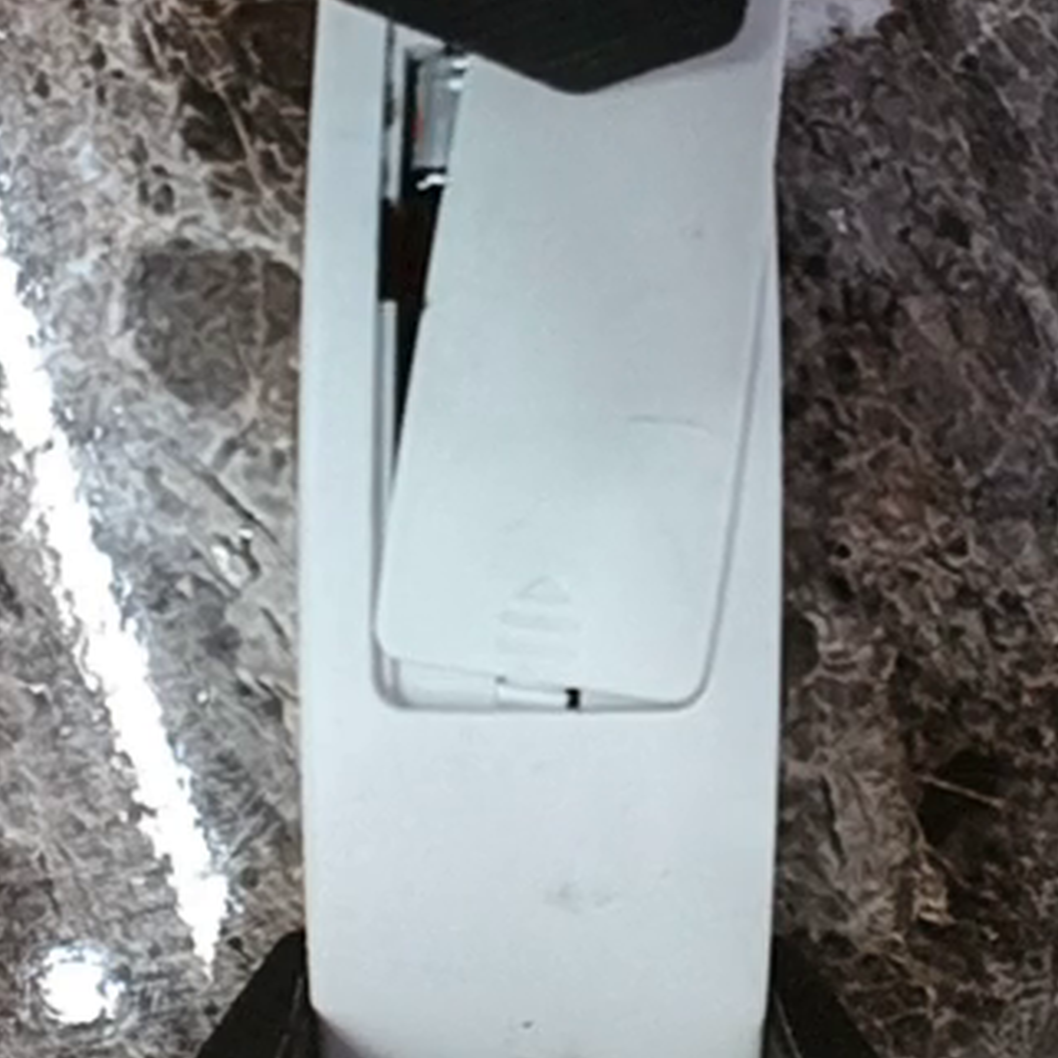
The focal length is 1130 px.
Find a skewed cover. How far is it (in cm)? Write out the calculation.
Pixel: (570, 382)
Edges: (430, 271), (764, 326)
Size in the image = sqrt((764 - 430)**2 + (326 - 271)**2) = 338 px
Actual size ~ 2.5 cm
Distance = focal length * actual size / size in the image = 1130 * 2.5 / 338 = 8.4 cm
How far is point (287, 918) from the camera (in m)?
0.10
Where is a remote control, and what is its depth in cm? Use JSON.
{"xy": [540, 905], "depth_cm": 7.7}
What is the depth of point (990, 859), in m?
0.10
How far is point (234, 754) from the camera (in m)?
0.10
